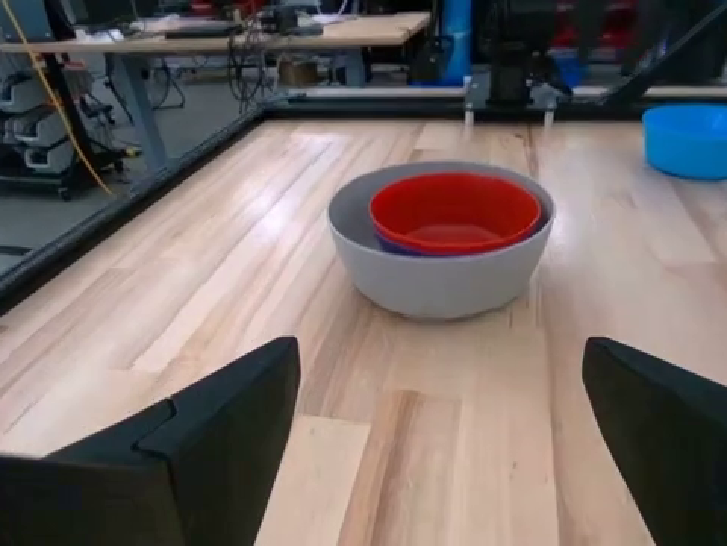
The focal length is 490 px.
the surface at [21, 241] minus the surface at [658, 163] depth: 164.1 centimetres
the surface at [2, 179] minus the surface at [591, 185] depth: 195.6 centimetres
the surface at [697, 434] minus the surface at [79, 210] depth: -230.2 centimetres
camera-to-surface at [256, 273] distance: 39.9 centimetres
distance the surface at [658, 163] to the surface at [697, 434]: 52.9 centimetres
